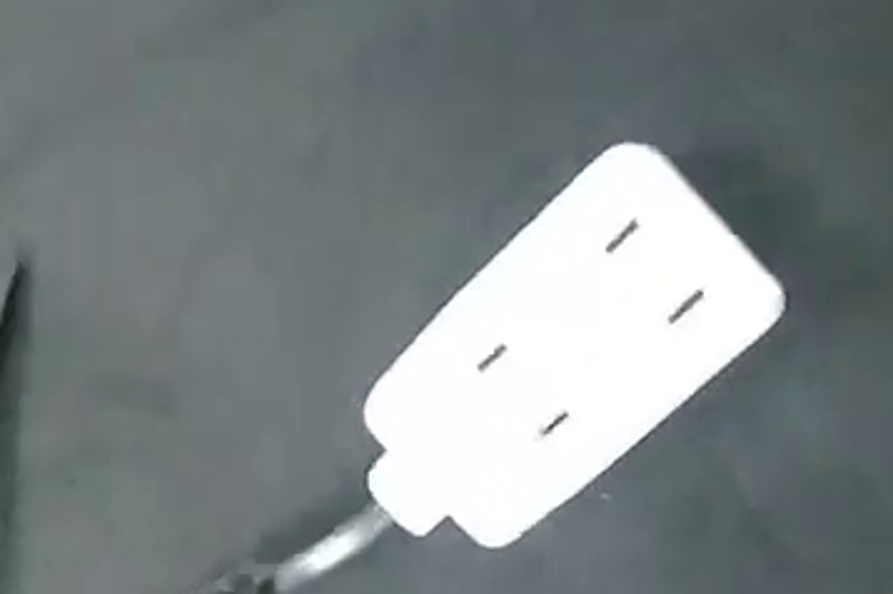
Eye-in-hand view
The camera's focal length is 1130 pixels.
The true width of the white outlet block at 627,293 is 30 mm.
The white outlet block at 627,293 sits 139 mm from the camera.
